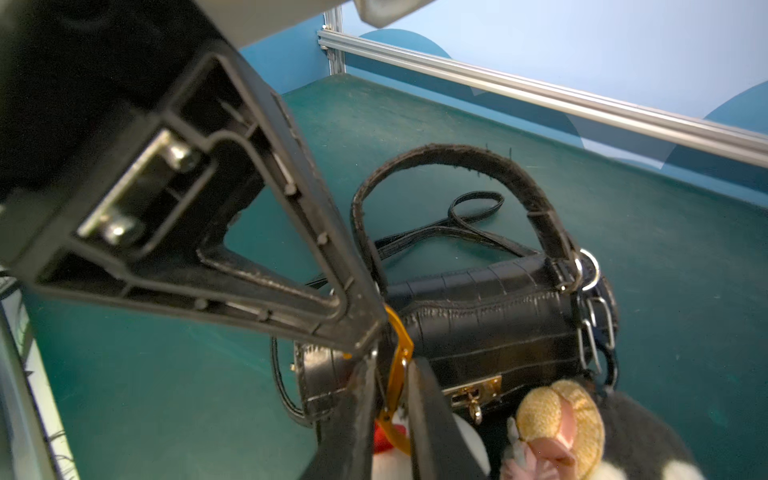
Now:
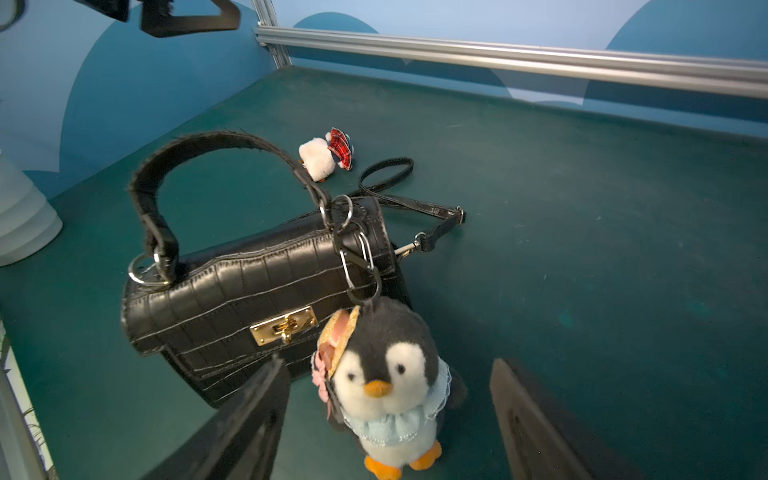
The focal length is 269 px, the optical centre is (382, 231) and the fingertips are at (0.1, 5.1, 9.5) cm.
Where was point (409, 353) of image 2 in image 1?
[690, 476]
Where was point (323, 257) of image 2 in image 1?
[545, 320]
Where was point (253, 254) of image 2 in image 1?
[464, 304]
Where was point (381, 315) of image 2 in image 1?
[627, 414]
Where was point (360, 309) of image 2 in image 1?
[591, 396]
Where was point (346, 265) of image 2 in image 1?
[580, 337]
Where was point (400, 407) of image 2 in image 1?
out of view
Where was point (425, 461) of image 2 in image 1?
out of view
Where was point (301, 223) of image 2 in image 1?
[510, 272]
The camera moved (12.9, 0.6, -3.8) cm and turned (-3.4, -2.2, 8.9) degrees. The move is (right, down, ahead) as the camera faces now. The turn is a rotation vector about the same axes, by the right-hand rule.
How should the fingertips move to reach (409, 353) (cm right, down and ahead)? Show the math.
Same point in image 1: (690, 476)
Lens distortion: small
With the camera's turn undone = (690, 476) rotated by (3.4, 2.2, -8.9) degrees = (733, 409)
Shift in x = 733 - 409 = 324 px
Pixels from centre = 733 - 382 = 351 px
Depth = (focal length · move right - pixels from centre · move ahead) / shift = (269 · 12.9 - 351 · (-3.8)) / 324 = (3470.1 - (-1333.8)) / 324 = 4803.9 / 324 = 14.8 cm
Right of the camera ≈ 1.5 cm
Down from the camera ≈ 6.3 cm
From the fingertips = (right, down, depth) - fingertips = (1.5, 6.3, 14.8) - (0.1, 5.1, 9.5) = (1.4, 1.2, 5.3) cm
Is that point where the fingertips would close? no
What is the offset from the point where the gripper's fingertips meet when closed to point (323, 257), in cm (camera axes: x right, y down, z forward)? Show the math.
Same point in image 1: (545, 320)
Lens distortion: small
With the camera's turn undone = (545, 320) rotated by (3.4, 2.2, -8.9) degrees = (568, 278)
Shift in x = 568 - 323 = 245 px
Pixels from centre = 568 - 382 = 186 px
Depth = (focal length · move right - pixels from centre · move ahead) / shift = (269 · 12.9 - 186 · (-3.8)) / 245 = (3470.1 - (-706.8)) / 245 = 4176.9 / 245 = 17.0 cm
Right of the camera ≈ -3.8 cm
Down from the camera ≈ 1.5 cm
From the fingertips = (right, down, depth) - fingertips = (-3.8, 1.5, 17.0) - (0.1, 5.1, 9.5) = (-3.9, -3.6, 7.5) cm
Is that point where the fingertips would close? no
